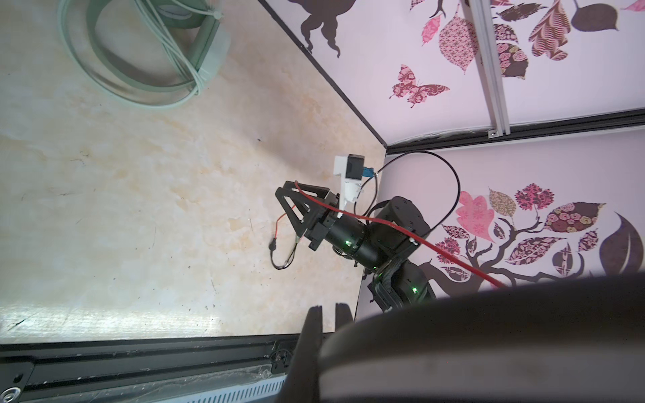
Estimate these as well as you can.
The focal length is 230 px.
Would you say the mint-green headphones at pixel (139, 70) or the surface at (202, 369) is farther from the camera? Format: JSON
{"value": "surface at (202, 369)"}
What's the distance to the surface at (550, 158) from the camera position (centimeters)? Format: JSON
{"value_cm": 68.1}
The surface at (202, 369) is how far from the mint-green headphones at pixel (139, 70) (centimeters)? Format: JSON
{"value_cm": 53.3}
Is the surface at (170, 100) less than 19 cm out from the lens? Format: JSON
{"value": false}
